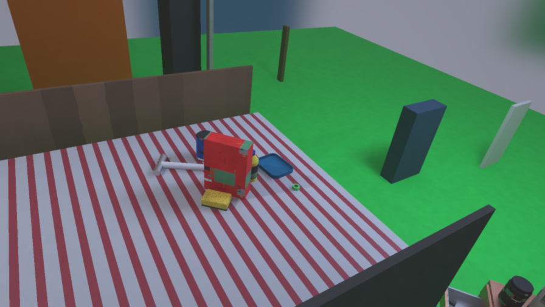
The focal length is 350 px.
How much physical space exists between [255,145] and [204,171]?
1.224 feet

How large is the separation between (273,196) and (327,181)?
248 mm

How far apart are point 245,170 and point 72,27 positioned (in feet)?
6.70

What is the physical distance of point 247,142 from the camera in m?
1.17

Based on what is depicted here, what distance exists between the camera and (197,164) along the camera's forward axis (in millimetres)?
1359

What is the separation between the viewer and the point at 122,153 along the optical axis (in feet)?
4.64

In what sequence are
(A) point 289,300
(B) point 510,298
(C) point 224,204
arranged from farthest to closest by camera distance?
(B) point 510,298 → (C) point 224,204 → (A) point 289,300

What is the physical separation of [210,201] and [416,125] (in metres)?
1.88

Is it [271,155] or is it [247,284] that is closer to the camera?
[247,284]

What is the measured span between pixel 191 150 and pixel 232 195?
0.34 meters

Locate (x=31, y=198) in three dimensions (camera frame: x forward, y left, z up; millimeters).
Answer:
(1157, 800, -148)

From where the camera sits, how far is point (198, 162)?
1.41 metres

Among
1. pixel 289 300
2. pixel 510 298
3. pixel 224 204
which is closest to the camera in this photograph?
pixel 289 300

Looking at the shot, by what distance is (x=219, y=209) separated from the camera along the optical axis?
119.8cm

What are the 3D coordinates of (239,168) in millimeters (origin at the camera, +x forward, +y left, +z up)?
(1184, 113, -51)

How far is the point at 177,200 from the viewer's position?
121.7 centimetres

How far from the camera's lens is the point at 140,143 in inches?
58.47

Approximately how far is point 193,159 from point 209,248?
0.47 m

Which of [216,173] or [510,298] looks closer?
[216,173]

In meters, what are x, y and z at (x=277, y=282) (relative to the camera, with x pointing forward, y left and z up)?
(0.983, -0.015, -0.363)

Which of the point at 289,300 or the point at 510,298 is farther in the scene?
the point at 510,298

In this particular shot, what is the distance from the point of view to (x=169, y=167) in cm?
134.9

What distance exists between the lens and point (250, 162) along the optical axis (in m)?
1.21
